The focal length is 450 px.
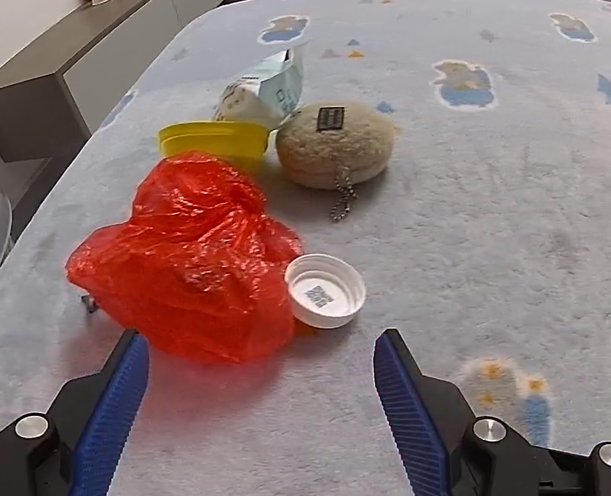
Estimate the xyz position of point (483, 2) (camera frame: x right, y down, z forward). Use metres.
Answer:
(0.239, -0.313, 0.486)

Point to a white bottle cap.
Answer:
[325, 299]

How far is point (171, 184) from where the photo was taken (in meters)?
0.216

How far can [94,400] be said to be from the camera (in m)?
0.082

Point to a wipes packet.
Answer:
(263, 94)

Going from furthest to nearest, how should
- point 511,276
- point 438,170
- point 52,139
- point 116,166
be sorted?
1. point 52,139
2. point 116,166
3. point 438,170
4. point 511,276

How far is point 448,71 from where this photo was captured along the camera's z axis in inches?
14.68

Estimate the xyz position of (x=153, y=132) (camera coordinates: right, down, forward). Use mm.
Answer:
(-134, -103, 372)

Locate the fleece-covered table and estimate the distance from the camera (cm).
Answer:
[587,250], 22.5 cm

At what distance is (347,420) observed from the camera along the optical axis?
7.37 inches

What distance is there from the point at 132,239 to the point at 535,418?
0.201 m

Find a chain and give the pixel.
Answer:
[345, 199]

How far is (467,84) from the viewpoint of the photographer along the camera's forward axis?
13.89 inches

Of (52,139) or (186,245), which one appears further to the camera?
(52,139)

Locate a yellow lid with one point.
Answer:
[215,139]

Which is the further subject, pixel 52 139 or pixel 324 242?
pixel 52 139

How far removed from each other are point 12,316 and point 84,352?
0.075 meters

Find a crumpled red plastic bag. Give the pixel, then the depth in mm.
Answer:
(186, 265), 174 mm

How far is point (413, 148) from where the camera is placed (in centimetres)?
30.5

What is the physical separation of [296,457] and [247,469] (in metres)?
0.022

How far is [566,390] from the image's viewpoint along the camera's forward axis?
0.176 m

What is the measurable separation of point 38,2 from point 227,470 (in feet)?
4.261

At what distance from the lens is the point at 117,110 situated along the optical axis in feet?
1.369
